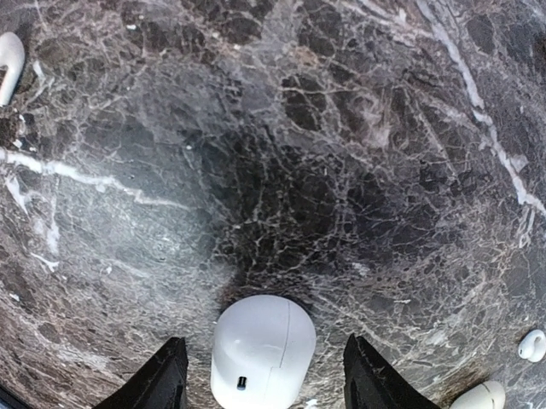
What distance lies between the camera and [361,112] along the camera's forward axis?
0.306 feet

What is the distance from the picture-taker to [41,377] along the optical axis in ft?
0.454

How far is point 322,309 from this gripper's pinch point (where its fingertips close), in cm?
3.4

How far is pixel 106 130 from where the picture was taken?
94 millimetres

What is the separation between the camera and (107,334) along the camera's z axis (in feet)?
0.399

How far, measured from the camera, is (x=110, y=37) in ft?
0.276

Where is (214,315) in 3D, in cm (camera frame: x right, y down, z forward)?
(-2.1, 4.7, 11.7)

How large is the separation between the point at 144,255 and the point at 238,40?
0.285ft

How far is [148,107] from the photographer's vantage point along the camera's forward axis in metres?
0.092

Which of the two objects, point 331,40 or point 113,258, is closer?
point 331,40

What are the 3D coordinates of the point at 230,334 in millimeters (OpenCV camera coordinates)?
(-12, 46, 98)

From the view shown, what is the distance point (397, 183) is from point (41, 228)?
15.2cm

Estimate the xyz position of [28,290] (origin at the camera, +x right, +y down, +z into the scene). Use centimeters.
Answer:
(-12.6, 4.5, 11.6)

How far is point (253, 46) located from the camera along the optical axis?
3.43 inches

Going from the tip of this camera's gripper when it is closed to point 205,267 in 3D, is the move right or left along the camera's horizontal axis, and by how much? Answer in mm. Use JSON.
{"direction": "left", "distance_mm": 23}

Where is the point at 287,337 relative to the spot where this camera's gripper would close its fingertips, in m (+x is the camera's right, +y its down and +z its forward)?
(0.008, -0.005, 0.002)

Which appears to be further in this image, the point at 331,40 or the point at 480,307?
the point at 480,307

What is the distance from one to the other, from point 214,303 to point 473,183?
4.68 inches

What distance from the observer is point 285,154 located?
3.84 inches

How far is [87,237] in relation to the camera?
4.19 inches

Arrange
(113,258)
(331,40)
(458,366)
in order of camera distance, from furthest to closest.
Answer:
(458,366) → (113,258) → (331,40)

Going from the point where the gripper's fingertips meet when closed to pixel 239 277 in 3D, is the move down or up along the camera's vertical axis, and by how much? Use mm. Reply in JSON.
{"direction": "up", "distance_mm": 24}

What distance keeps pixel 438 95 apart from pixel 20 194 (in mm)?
180

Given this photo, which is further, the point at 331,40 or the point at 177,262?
the point at 177,262

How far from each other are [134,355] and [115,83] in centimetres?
12.6

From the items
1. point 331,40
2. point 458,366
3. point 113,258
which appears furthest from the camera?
point 458,366

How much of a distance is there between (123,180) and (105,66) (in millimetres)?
44
